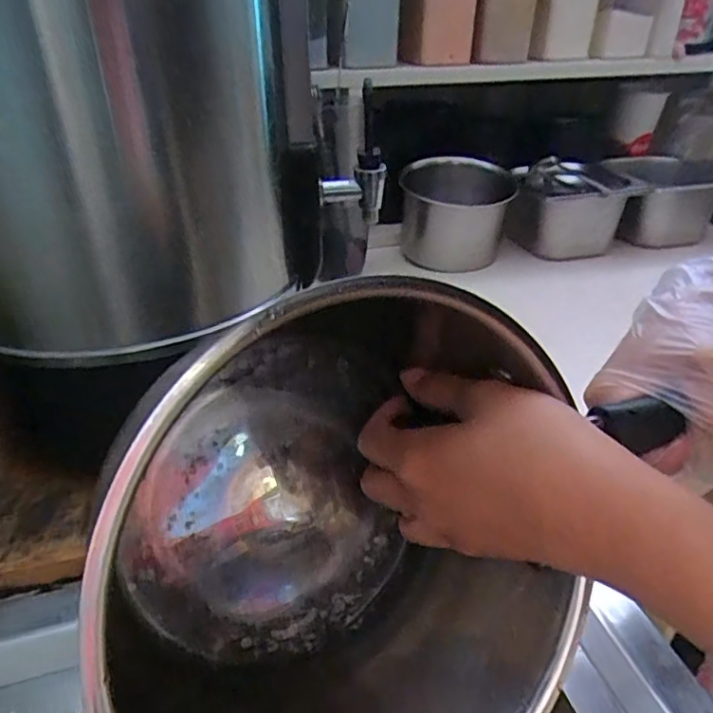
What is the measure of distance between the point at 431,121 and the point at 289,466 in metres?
0.64

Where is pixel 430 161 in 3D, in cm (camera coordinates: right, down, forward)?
(10.3, -27.0, 79.4)

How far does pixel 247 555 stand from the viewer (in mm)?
265

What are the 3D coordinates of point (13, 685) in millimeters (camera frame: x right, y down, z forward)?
(-189, 181, 315)

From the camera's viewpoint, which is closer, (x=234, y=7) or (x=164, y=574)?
(x=164, y=574)

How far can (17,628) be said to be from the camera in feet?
1.10

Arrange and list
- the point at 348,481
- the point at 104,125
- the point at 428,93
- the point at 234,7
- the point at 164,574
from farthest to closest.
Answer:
the point at 428,93 → the point at 104,125 → the point at 234,7 → the point at 348,481 → the point at 164,574

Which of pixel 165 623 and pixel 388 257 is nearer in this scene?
pixel 165 623

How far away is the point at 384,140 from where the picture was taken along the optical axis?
0.75 m

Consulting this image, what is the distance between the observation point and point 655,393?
0.27m

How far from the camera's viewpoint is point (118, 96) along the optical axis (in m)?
0.43

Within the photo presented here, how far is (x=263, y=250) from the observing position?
69.3 cm

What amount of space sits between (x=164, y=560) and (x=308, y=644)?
0.282 feet

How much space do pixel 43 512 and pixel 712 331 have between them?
421mm

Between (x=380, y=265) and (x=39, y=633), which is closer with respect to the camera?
(x=39, y=633)

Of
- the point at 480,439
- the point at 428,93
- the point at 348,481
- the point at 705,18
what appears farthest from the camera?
the point at 705,18

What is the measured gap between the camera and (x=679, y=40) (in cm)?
82.6

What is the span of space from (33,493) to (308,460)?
0.25m

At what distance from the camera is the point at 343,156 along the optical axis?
0.69 m

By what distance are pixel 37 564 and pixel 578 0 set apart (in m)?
0.87

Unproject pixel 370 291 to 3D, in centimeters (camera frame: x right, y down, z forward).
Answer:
(0.4, -2.0, 18.0)

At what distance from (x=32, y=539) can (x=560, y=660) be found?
320 millimetres

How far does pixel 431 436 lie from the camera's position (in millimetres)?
229
